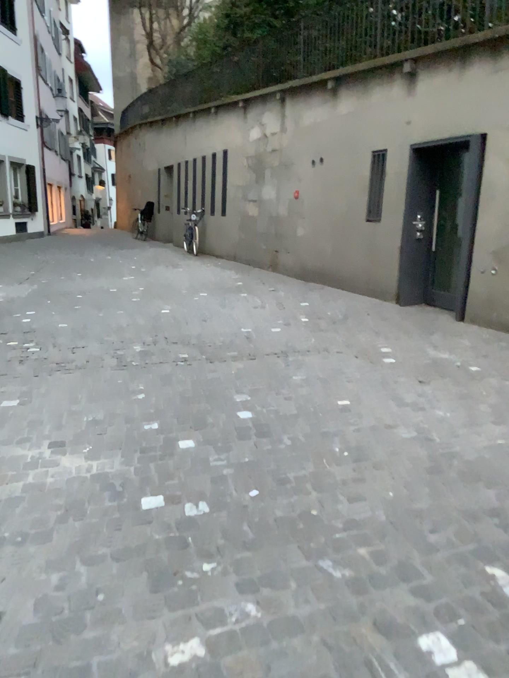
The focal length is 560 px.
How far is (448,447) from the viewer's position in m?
3.01

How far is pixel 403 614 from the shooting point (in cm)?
178

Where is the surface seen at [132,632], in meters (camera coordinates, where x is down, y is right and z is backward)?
(0.93, -0.37, -1.72)

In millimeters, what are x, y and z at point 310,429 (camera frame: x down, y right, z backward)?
(574, 334, -3293)

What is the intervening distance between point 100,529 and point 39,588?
1.24 ft

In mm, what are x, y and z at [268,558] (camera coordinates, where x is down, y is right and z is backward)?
(846, 53, -2082)

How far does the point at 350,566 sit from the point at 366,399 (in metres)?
1.83

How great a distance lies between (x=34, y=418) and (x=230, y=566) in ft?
6.49

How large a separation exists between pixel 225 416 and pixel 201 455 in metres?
0.57

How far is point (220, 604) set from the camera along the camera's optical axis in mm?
1845

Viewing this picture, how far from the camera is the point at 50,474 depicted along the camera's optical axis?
110 inches

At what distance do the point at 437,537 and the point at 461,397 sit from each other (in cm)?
177

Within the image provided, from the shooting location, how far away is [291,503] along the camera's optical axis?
248 centimetres

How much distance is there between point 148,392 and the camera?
13.0ft

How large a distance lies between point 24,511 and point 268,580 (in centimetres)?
117

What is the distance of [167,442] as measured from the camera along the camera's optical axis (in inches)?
124

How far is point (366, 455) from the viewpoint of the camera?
2.94 meters

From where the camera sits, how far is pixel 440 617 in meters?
1.76
